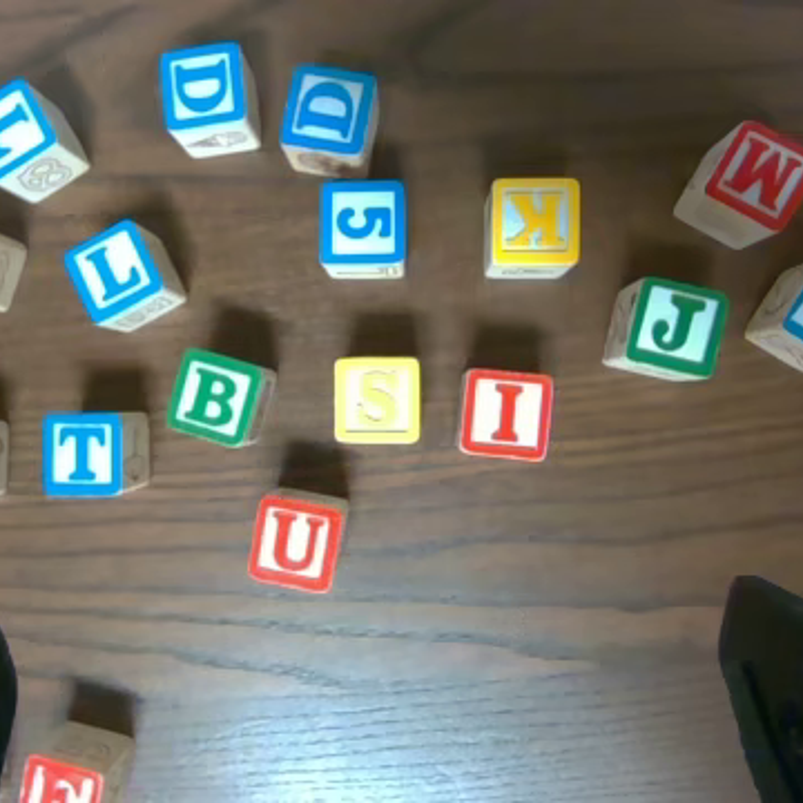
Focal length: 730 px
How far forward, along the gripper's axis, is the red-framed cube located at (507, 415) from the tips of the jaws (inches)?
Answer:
6.1 inches
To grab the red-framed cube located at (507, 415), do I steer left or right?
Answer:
Right
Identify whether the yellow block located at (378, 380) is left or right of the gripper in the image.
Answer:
Right
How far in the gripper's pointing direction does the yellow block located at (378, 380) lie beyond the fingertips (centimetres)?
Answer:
16.5 centimetres
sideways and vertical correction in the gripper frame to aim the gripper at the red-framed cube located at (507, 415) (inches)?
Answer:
Right by 2.2 inches, down by 1.6 inches
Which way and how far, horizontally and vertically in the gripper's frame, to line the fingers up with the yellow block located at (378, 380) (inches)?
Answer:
Right by 0.4 inches, down by 1.2 inches
